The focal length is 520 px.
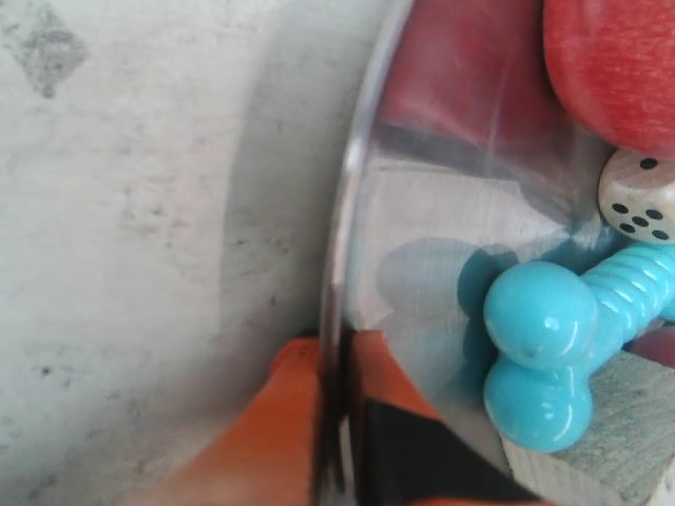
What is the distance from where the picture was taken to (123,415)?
96 mm

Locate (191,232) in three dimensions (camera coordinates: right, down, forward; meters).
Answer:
(-0.026, 0.001, 0.095)

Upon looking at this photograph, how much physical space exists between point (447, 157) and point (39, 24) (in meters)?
0.089

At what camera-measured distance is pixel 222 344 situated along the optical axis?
105mm

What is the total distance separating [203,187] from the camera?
0.309 feet

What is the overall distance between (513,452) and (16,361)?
0.475 ft

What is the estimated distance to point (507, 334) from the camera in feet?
0.448

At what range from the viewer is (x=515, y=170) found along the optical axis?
0.145 m

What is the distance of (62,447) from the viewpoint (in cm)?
9.0

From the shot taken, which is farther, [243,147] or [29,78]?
[243,147]

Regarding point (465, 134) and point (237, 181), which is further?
point (465, 134)

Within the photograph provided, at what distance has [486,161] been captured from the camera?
0.137 m

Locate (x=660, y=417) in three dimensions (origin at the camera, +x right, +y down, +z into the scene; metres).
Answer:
(0.095, 0.055, 0.154)

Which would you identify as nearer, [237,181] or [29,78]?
[29,78]

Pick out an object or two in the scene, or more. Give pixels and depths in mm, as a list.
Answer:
- bone (548, 337): 132 mm

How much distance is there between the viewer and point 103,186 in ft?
0.276

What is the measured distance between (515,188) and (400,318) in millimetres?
52

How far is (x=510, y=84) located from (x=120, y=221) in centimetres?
10.1
